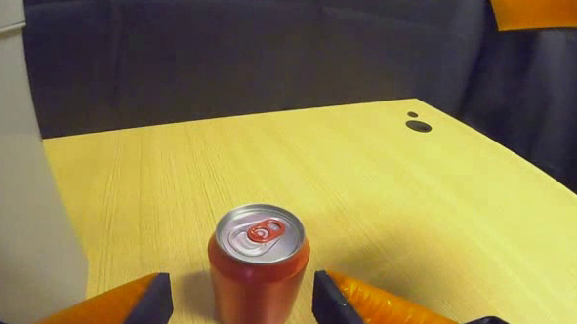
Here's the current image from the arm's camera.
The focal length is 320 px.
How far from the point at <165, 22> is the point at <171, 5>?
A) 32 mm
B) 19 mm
A)
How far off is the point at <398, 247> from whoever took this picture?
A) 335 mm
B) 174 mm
A)
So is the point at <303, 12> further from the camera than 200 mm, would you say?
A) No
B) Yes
B)
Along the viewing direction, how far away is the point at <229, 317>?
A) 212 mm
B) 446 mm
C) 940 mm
A)
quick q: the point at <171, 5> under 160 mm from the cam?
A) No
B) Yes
A)
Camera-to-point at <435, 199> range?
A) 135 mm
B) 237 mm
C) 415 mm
C)
